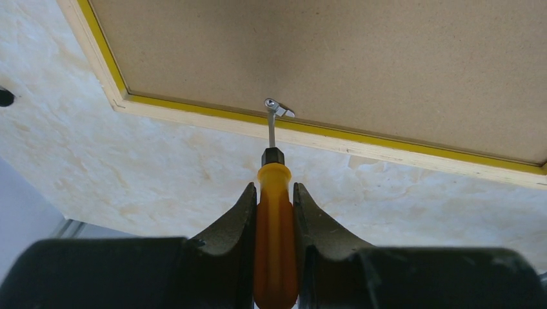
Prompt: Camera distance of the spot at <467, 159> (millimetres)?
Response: 193

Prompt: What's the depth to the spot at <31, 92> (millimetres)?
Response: 264

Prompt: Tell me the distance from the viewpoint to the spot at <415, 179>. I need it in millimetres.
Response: 243

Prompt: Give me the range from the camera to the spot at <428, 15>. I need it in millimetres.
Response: 138

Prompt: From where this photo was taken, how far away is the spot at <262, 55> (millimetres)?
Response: 175

